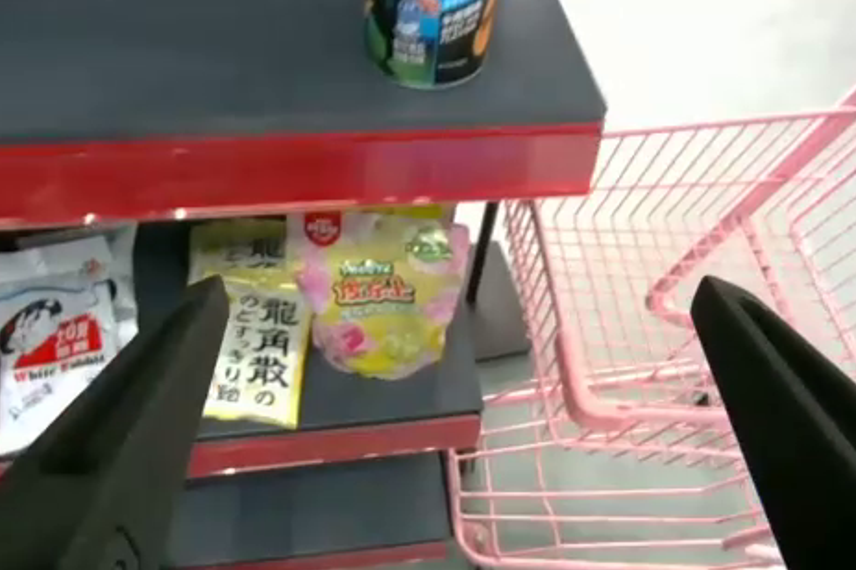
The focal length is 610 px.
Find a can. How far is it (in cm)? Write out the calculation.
Location: (431, 21)
Endpoints: (366, 37), (489, 37)
Span in pixels = 489 - 366 = 123 px
Actual span: about 6.1 cm
Distance = focal length * actual span / span in pixels = 610 * 6.1 / 123 = 30.3 cm
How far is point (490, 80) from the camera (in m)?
0.32
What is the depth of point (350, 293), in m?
0.60
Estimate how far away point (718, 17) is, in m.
2.00
